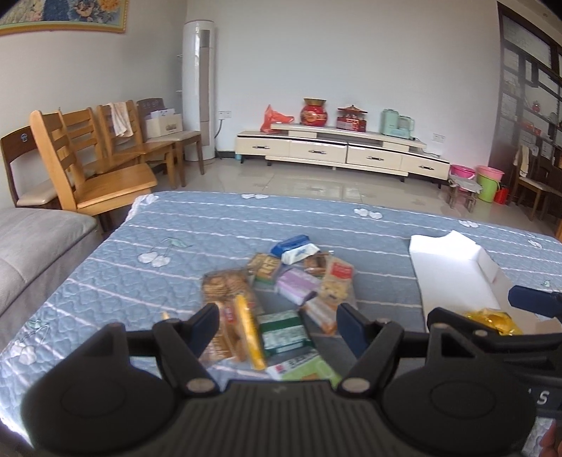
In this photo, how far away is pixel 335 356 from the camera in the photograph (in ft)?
0.828

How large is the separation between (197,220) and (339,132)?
2.179 meters

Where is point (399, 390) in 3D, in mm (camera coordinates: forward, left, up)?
(52, -30, -39)

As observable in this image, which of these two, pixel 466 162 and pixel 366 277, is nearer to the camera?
pixel 366 277

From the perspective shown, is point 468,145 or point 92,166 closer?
point 92,166

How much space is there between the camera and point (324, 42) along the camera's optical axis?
212.8 cm

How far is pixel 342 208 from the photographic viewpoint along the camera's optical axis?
0.582m

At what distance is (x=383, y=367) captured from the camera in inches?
2.54

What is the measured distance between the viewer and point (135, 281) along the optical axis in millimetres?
344

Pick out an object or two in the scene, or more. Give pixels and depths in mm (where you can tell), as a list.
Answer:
- shallow white box (454, 278): 367 mm
- tall white standing air conditioner (198, 91): 2267 mm
- yellow packet (492, 320)
- purple packet (298, 285): 323 mm
- green box (284, 331): 260 mm
- blue quilted cloth (196, 242): 443 mm

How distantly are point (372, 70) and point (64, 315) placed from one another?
282.5cm

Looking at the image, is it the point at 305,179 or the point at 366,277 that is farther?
the point at 305,179

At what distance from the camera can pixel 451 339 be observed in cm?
7.4

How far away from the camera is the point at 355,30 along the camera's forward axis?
2000mm

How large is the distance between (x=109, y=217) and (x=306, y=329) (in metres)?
0.983

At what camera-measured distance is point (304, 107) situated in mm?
2467

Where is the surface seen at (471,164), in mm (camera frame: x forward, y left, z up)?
(2313, -2098, 753)

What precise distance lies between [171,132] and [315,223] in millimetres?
2035
